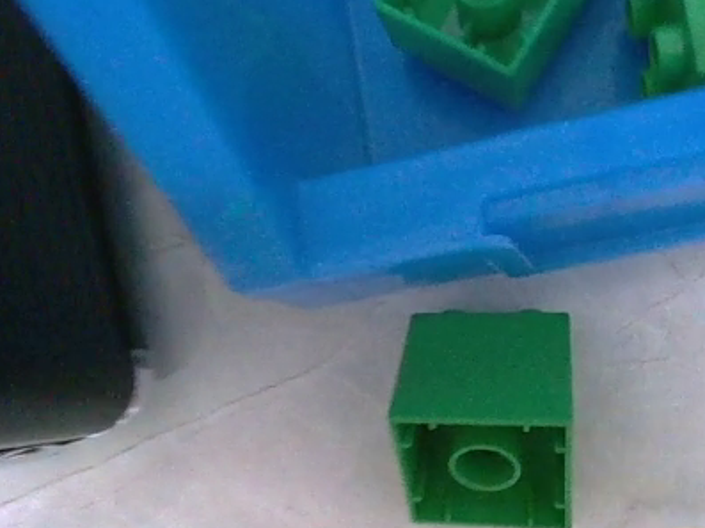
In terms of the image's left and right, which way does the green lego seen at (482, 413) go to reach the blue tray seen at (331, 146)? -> Left.
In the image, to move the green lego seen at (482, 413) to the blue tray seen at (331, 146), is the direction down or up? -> Up.
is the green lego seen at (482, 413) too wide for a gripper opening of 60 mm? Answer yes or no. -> No.
